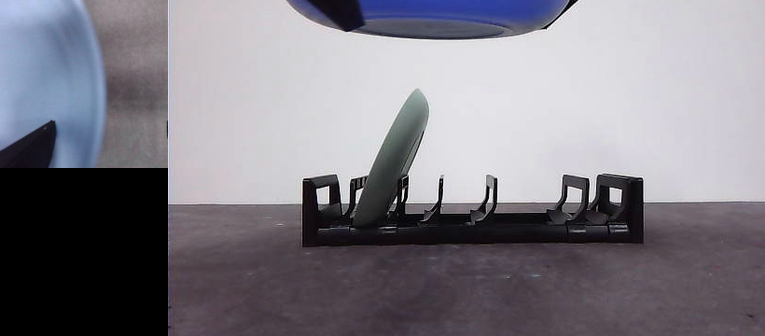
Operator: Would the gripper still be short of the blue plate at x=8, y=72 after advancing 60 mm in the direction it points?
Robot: No.
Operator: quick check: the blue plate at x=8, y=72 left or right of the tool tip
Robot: Left.
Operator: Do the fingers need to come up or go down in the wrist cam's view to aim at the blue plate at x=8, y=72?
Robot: Up.
